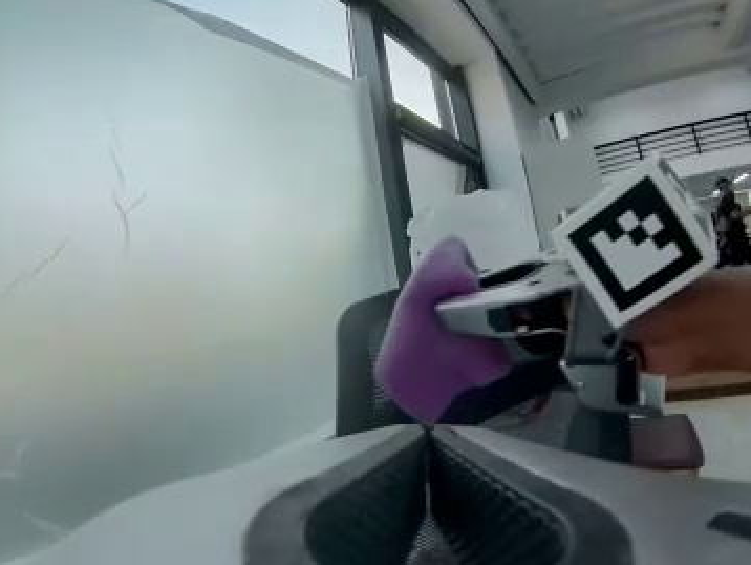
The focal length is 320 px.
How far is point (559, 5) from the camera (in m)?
1.806
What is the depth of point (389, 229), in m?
1.199
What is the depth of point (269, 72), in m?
0.874
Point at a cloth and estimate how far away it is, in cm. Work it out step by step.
Position in the image: (424, 366)
Endpoints: (405, 288), (471, 387)
Apparent span = sqrt((471 - 405)^2 + (387 - 288)^2) = 119 px
Real span ≈ 10.0 cm
Depth = focal length * real span / apparent span = 320 * 10.0 / 119 = 26.9 cm
